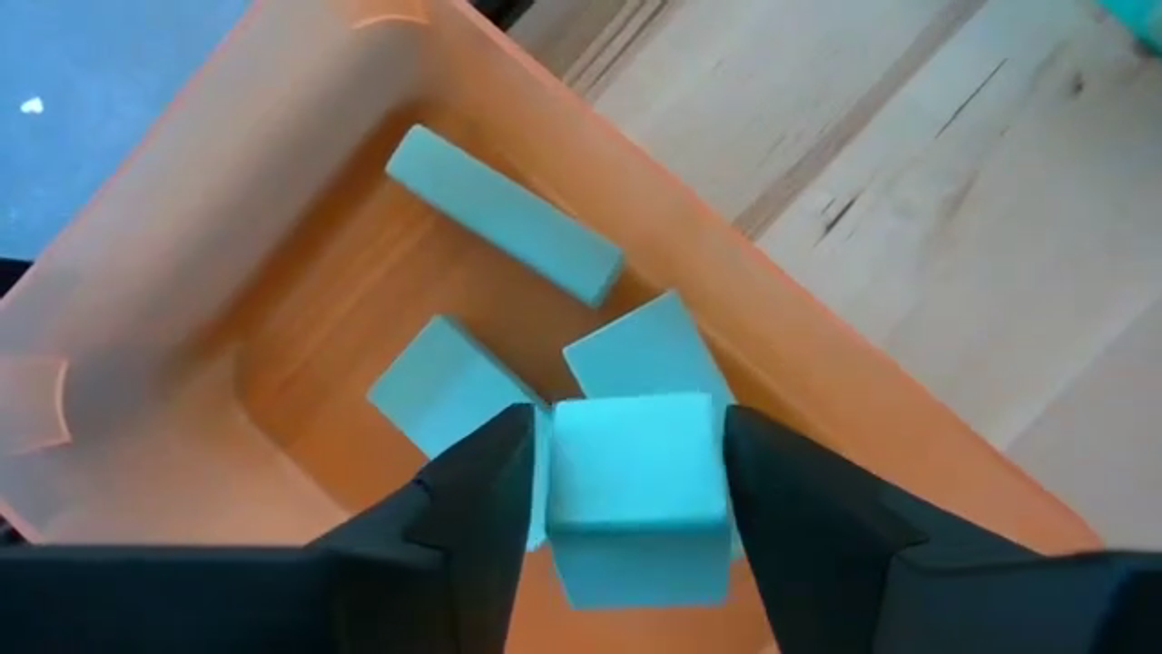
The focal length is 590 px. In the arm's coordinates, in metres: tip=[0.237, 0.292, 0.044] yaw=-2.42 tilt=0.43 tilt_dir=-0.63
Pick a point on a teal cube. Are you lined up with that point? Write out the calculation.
Teal cube: pixel (634, 482)
Spot straight below the gripper: (639, 435)
Offset right in the image ≈ -0.001 m
Offset up in the image ≈ -0.007 m
Image right, in the arm's axes = (cos(yaw), sin(yaw)) = (cos(-2.42), sin(-2.42)) = (-0.751, -0.661)
Image up, in the arm's axes = (-sin(yaw), cos(yaw)) = (0.661, -0.751)
Move = offset right × image right + offset up × image up = -0.001 × (-0.751, -0.661) + (-0.007) × (0.661, -0.751) = (-0.004, 0.006) m
Target = tip + move = (0.237, 0.292) + (-0.004, 0.006) = (0.233, 0.298) m
Length of the move = √((-0.004)² + 0.006²) = 0.007 m
Lined up (within 0.02 m)? 0.007 < 0.02, so yes
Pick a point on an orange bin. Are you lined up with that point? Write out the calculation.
Orange bin: pixel (218, 237)
Spot straight below the gripper: (639, 435)
Offset right in the image ≈ -0.101 m
Offset up in the image ≈ 0.044 m
Image right, in the arm's axes = (cos(yaw), sin(yaw)) = (cos(-2.42), sin(-2.42)) = (-0.751, -0.661)
Image up, in the arm's axes = (-sin(yaw), cos(yaw)) = (0.661, -0.751)
Move = offset right × image right + offset up × image up = -0.101 × (-0.751, -0.661) + 0.044 × (0.661, -0.751) = (0.105, 0.034) m
Target = tip + move = (0.237, 0.292) + (0.105, 0.034) = (0.342, 0.326) m
Length of the move = √(0.105² + 0.034²) = 0.110 m
Lined up (within 0.02 m)? 0.110 ≥ 0.02, so no
